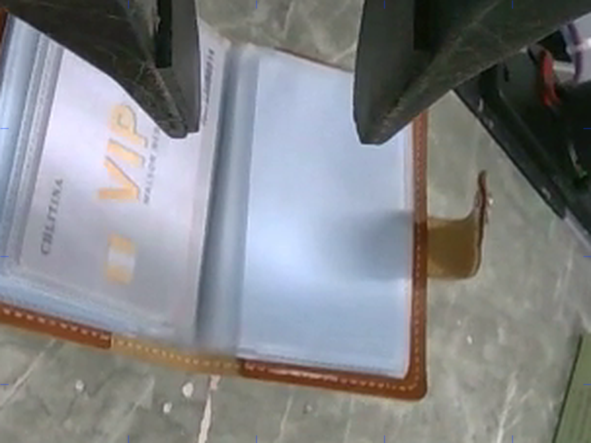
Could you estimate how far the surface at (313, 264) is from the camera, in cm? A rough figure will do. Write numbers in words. Twenty-two centimetres
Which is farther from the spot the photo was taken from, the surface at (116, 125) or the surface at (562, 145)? The surface at (562, 145)
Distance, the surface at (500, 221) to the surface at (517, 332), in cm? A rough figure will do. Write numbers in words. Six centimetres
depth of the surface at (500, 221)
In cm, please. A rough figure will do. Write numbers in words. Forty centimetres
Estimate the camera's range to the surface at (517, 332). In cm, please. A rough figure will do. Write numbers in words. Thirty-nine centimetres
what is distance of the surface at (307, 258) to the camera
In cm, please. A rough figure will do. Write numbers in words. Twenty-two centimetres
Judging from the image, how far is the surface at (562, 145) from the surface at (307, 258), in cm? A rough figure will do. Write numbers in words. Twenty-eight centimetres
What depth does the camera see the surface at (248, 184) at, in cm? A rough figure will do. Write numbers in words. Twenty-two centimetres
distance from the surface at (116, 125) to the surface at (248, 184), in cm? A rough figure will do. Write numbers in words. Five centimetres
